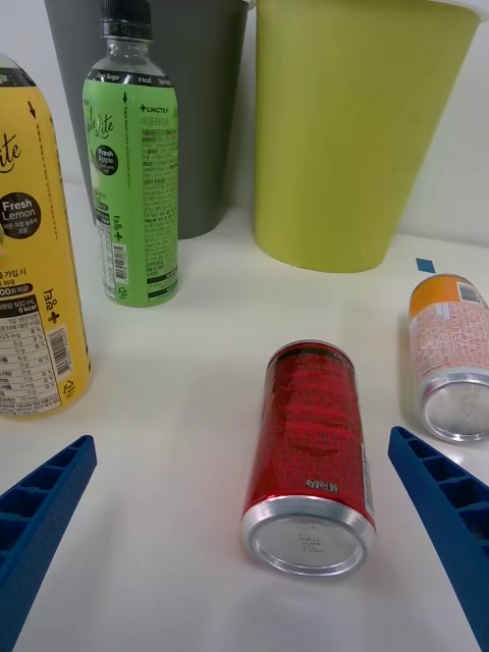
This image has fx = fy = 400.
> How long is the red can physically in millimetres?
110 mm
> Could you tell me the width of the red can in millimetres?
47 mm
